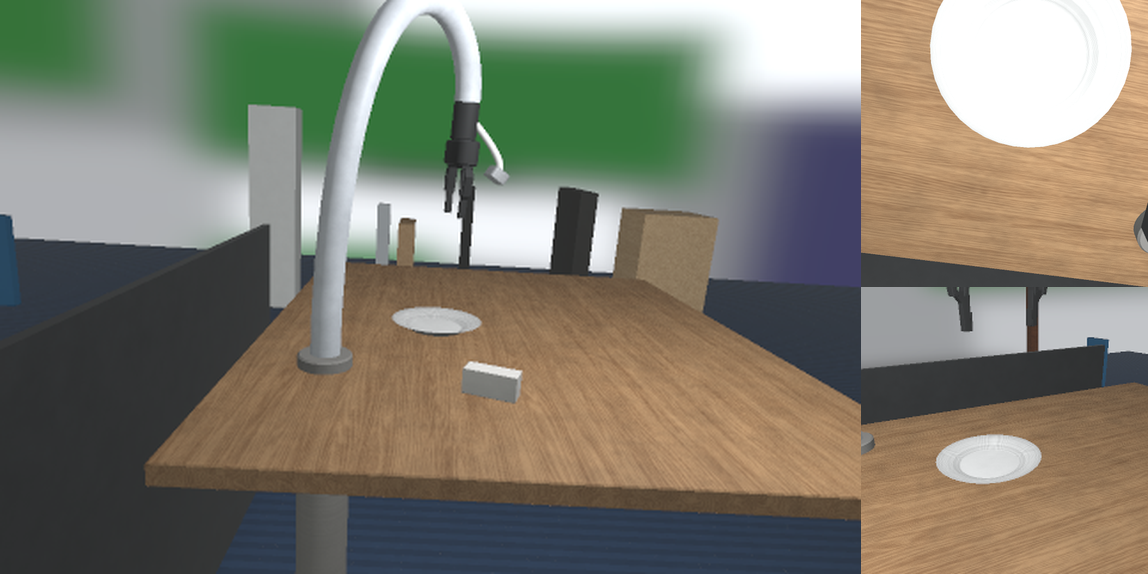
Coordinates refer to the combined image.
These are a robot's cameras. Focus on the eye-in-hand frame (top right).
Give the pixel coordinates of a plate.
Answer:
[1030, 65]

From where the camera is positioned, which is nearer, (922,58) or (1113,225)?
(922,58)

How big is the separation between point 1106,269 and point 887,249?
328 millimetres

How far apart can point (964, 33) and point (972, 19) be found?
0.014 meters

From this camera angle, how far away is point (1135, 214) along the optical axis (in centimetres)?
41.3

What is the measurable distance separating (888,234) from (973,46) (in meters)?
0.297

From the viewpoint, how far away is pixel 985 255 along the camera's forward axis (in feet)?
1.540

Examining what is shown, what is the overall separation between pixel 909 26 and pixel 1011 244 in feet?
1.028

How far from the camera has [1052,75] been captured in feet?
1.015

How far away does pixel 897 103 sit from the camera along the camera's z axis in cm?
33.9

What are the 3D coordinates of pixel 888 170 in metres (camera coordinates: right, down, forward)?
(-0.137, 0.032, 0.389)

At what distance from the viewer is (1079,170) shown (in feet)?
1.235

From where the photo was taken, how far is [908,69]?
1.045 feet

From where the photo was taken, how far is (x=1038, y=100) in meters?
0.325

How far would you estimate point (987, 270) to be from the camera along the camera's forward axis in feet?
2.250

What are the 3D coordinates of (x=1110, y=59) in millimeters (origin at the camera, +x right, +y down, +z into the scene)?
(99, -78, 288)
